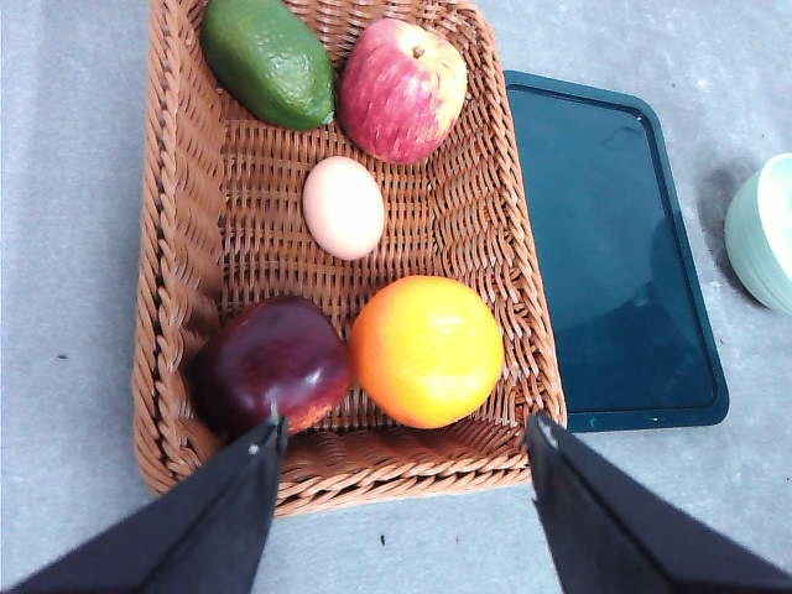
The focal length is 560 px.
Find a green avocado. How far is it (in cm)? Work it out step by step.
Position in the image: (262, 52)
Opposite edges: (235, 96), (306, 25)
Span in pixels = √((306 - 235)² + (96 - 25)²) = 100 px
Physical span ≈ 5.5 cm
Distance from the camera = focal length · physical span / span in pixels = 560 · 5.5 / 100 = 30.8 cm
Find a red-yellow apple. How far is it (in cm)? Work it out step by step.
Position in the image: (405, 77)
Opposite edges: (370, 153), (430, 33)
Span in pixels = √((430 - 370)² + (153 - 33)²) = 134 px
Physical span ≈ 7.4 cm
Distance from the camera = focal length · physical span / span in pixels = 560 · 7.4 / 134 = 30.9 cm
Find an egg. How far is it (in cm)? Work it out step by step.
Position in the image: (342, 198)
Opposite edges: (344, 157), (344, 259)
Span in pixels = 259 - 157 = 102 px
Physical span ≈ 5.6 cm
Distance from the camera = focal length · physical span / span in pixels = 560 · 5.6 / 102 = 30.7 cm
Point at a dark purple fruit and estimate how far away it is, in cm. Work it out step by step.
Position in the image: (279, 353)
Opposite edges: (207, 423), (331, 326)
Span in pixels = √((331 - 207)² + (423 - 326)²) = 157 px
Physical span ≈ 6.8 cm
Distance from the camera = focal length · physical span / span in pixels = 560 · 6.8 / 157 = 24.3 cm
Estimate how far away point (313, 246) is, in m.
0.323
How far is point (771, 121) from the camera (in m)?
0.558
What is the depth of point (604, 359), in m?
0.386
